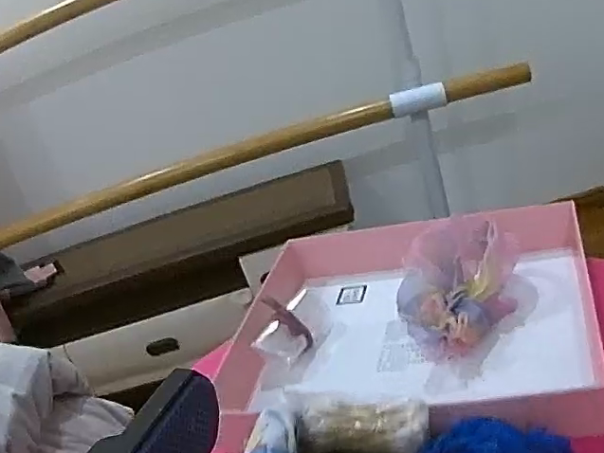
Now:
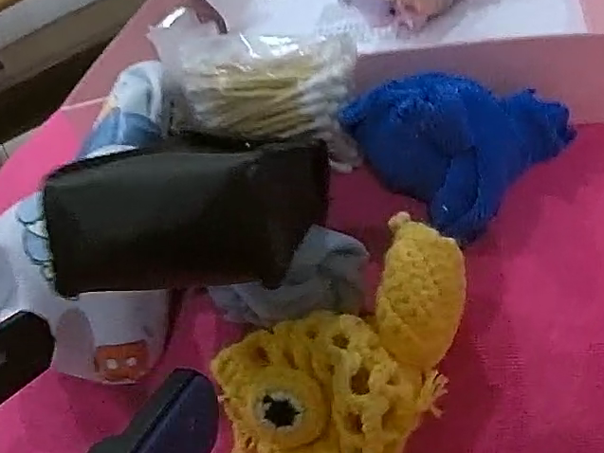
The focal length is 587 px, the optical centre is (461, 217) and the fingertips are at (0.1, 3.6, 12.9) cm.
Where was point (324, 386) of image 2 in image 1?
out of view
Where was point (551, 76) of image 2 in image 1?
[557, 416]
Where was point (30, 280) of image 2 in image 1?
out of view
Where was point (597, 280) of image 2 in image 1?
out of view
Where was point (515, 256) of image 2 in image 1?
out of view
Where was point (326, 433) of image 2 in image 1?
out of view
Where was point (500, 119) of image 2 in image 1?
out of view
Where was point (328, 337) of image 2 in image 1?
out of view
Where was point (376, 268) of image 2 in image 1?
out of view
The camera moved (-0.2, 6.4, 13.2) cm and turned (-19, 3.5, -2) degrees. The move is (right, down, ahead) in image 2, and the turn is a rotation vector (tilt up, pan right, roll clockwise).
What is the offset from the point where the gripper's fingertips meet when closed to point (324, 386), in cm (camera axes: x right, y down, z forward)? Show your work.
Same point in image 1: out of view, so can't triangulate
Depth by eye ≈ 15.8 cm
Right of the camera ≈ -3.9 cm
Down from the camera ≈ 4.8 cm
Offset = (right, down, depth) − fingertips = (-3.9, 4.8, 15.8) − (0.1, 3.6, 12.9) = (-4.0, 1.2, 2.9) cm
Would the fingertips close on that exact spot? no
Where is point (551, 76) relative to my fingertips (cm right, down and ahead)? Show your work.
Same point in image 1: (557, 416)
Lens distortion: too large to triangulate
Depth by eye ≈ 24.5 cm
Right of the camera ≈ 3.9 cm
Down from the camera ≈ -6.1 cm
Offset = (right, down, depth) − fingertips = (3.9, -6.1, 24.5) − (0.1, 3.6, 12.9) = (3.8, -9.7, 11.6) cm
Would the fingertips close on that exact spot? no
